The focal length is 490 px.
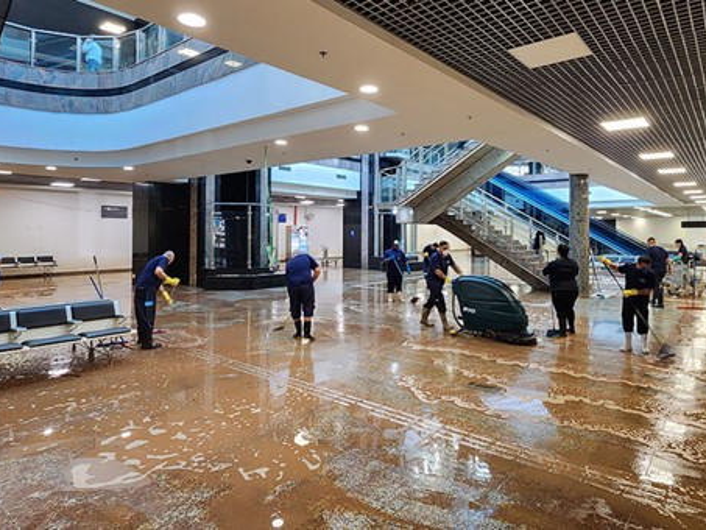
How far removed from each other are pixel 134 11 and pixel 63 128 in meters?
11.0

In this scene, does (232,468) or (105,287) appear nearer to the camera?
(232,468)

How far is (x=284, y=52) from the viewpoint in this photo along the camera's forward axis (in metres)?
5.18

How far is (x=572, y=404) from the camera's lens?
485 centimetres

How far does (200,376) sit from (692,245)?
34698 mm

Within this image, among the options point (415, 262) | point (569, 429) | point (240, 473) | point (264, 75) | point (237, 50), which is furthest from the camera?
point (415, 262)

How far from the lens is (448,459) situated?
369 centimetres

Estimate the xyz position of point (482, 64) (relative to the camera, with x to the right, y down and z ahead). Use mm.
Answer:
(1419, -2190, 5338)

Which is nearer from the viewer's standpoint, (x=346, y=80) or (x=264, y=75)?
(x=346, y=80)

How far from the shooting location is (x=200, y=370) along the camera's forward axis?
21.1 ft

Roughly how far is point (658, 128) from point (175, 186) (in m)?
14.6

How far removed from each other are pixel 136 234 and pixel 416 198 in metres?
10.1

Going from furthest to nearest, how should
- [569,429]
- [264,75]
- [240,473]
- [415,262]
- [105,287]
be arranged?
[415,262] → [105,287] → [264,75] → [569,429] → [240,473]

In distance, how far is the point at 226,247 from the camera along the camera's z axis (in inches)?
639

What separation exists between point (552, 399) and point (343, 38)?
4.15 meters

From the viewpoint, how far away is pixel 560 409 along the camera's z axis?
4.72m

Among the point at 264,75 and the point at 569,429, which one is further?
the point at 264,75

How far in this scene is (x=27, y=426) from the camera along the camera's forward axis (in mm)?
4531

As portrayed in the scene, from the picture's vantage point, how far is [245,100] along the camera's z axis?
9.83 meters

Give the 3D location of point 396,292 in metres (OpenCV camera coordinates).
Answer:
(1.25, 0.77, 13.88)

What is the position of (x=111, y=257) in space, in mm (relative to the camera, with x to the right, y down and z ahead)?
(-10867, -318, 22833)

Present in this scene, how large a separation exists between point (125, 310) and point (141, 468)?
29.0 feet

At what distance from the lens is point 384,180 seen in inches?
696
